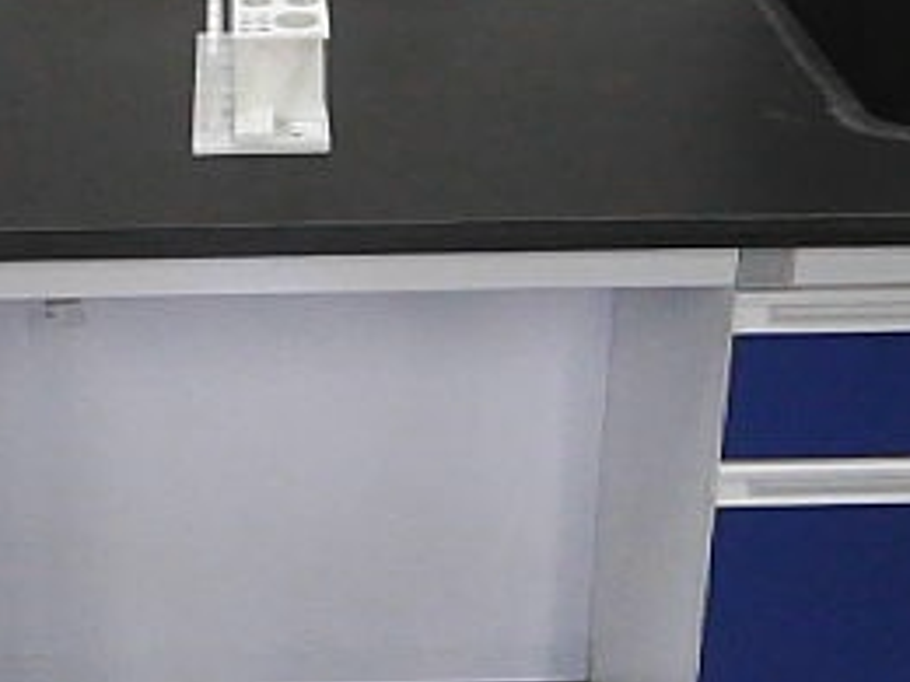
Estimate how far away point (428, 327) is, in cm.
159.8
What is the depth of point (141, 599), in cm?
172.4
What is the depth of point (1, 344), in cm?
159.6
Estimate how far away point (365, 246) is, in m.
1.161
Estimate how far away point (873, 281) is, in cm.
119.9
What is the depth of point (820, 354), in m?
1.217
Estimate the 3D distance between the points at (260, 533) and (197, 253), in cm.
60.8
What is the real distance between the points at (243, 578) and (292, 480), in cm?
13.0
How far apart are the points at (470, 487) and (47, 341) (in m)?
0.434
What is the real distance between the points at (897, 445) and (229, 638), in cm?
75.7
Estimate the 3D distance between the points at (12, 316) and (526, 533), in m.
0.547
